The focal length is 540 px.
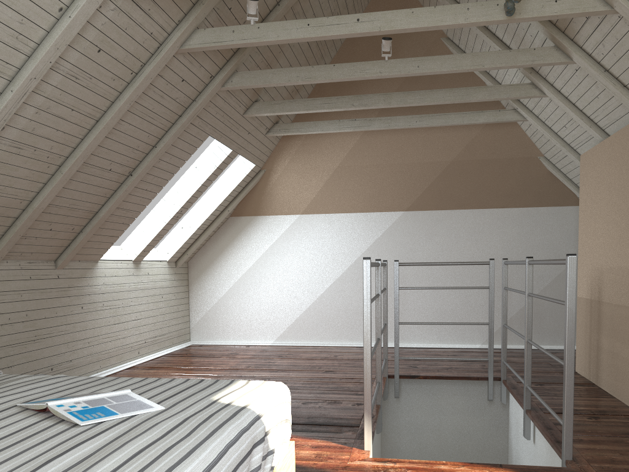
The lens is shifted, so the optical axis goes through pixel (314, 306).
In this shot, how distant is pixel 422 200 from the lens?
16.5ft

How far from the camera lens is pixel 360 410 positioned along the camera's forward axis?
9.66 ft

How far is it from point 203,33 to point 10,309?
186 cm

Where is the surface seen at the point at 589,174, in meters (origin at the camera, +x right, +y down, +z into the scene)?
(1.84, -0.88, 3.62)

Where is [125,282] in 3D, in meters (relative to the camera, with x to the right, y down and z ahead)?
(-1.52, -0.19, 4.33)

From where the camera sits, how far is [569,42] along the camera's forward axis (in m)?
2.85

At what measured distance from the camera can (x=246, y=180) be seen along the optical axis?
496 centimetres

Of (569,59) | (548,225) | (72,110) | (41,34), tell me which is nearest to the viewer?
(41,34)

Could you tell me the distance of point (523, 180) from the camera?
15.6 ft

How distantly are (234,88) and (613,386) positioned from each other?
9.45 ft

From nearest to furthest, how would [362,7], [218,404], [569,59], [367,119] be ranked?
[218,404] < [569,59] < [362,7] < [367,119]

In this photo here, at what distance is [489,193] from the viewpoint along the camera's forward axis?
4876 millimetres

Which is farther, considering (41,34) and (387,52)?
(387,52)

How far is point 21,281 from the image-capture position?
125 inches

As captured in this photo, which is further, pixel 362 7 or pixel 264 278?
pixel 264 278

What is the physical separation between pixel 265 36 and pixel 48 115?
107 centimetres

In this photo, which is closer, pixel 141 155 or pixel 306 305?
pixel 141 155

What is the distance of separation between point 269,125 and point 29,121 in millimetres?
2301

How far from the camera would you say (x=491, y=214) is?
196 inches

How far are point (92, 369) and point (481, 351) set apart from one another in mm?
3262

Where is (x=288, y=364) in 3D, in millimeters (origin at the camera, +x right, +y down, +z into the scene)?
(-212, 469, 4380)

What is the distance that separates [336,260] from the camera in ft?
17.3

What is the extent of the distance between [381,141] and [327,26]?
2210mm
